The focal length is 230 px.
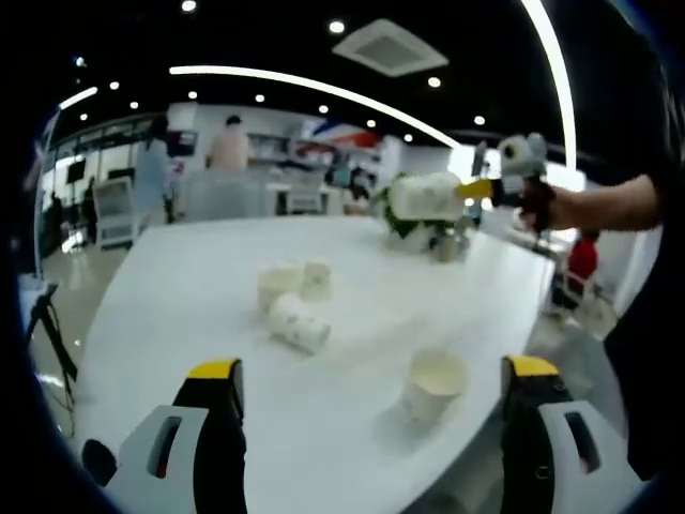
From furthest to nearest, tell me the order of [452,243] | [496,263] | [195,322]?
[496,263]
[452,243]
[195,322]

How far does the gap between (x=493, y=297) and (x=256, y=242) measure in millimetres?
813

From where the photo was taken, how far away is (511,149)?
26.7cm

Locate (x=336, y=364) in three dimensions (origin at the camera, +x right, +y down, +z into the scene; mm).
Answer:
(-43, 150, 315)

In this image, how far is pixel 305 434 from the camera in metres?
0.198

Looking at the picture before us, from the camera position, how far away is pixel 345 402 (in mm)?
253

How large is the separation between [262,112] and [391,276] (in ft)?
17.471

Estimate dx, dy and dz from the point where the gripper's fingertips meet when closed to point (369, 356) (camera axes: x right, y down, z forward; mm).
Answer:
(10, 97, 219)

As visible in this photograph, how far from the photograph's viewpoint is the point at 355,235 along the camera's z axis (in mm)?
1037

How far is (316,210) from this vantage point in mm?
3096

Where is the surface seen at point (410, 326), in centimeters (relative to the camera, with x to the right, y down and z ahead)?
(9.0, 12.4, 43.9)

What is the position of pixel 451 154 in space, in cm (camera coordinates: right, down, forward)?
(233.5, -296.2, 539.4)

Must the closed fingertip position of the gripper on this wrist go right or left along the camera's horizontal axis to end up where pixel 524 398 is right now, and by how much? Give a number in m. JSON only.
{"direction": "right", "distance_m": 0.063}

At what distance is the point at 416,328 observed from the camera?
43.3cm

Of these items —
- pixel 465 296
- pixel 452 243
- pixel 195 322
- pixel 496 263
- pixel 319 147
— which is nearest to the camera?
pixel 195 322

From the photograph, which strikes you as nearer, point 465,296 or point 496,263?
point 465,296

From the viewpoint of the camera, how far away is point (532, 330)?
462 millimetres

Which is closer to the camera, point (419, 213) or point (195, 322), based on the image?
point (419, 213)

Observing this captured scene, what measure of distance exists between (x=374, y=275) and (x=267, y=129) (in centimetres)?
519.2

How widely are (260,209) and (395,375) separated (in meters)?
1.059

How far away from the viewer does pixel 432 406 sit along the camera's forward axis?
0.202 metres

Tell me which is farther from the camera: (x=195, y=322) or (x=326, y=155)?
(x=326, y=155)

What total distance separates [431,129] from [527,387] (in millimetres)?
5801

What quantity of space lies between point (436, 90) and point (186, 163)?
4115 mm

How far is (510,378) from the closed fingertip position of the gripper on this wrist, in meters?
0.082

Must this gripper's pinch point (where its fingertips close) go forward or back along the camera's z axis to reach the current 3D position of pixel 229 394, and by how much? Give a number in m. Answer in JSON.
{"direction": "back", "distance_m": 0.054}

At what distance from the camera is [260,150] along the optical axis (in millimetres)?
4251
